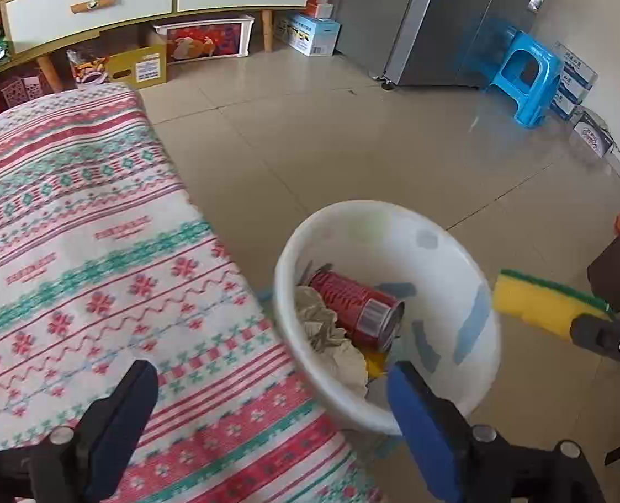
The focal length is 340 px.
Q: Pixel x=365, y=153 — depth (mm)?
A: 859 millimetres
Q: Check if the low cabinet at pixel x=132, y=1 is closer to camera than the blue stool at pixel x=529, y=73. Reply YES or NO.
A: YES
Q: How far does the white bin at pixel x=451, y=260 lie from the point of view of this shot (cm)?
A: 29 centimetres
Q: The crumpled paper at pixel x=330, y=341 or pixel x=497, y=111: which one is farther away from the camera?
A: pixel x=497, y=111
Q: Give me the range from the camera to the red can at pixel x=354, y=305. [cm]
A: 29 centimetres
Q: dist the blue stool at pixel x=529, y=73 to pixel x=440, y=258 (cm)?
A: 207 centimetres
